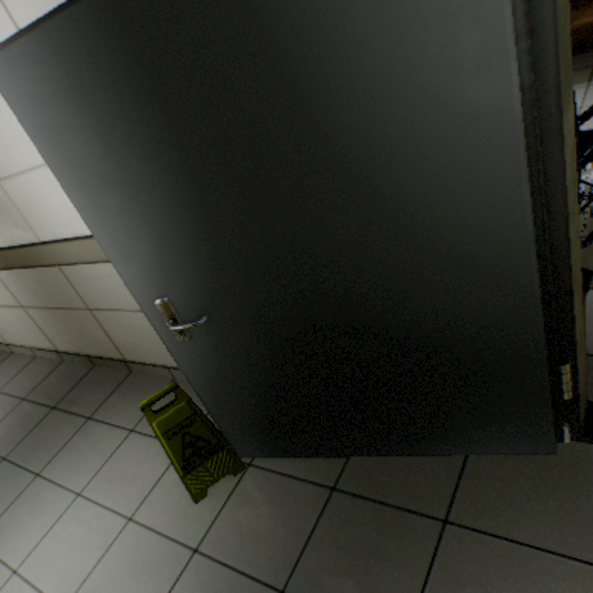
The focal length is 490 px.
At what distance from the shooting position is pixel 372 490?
216 centimetres

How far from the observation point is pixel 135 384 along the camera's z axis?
3491 mm

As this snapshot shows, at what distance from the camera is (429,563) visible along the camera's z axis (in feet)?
6.03

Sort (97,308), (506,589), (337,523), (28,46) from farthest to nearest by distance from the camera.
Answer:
(97,308) → (337,523) → (506,589) → (28,46)

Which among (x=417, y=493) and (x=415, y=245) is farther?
(x=417, y=493)

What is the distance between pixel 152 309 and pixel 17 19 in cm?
132

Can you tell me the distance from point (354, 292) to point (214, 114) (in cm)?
74

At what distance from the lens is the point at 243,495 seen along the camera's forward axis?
2.36 metres

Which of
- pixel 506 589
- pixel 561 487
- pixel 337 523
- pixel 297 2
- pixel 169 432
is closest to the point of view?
pixel 297 2

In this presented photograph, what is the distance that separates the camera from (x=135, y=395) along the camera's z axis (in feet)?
11.1

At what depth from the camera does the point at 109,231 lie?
70.7 inches

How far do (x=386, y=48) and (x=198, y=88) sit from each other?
0.52m

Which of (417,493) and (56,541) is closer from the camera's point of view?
(417,493)

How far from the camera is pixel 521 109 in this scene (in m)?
1.32

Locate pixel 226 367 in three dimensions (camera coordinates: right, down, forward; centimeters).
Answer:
(-31, 32, 212)

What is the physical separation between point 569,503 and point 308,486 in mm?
1035

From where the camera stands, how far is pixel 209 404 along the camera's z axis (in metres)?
2.30

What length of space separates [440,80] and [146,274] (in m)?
1.19

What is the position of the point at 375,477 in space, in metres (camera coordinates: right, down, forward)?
(0.35, 0.82, 2.22)

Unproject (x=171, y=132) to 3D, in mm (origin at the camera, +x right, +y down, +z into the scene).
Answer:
(-394, -500, 1524)

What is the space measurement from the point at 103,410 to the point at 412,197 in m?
2.76

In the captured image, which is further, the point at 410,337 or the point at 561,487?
the point at 561,487

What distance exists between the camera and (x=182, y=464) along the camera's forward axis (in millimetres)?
2338
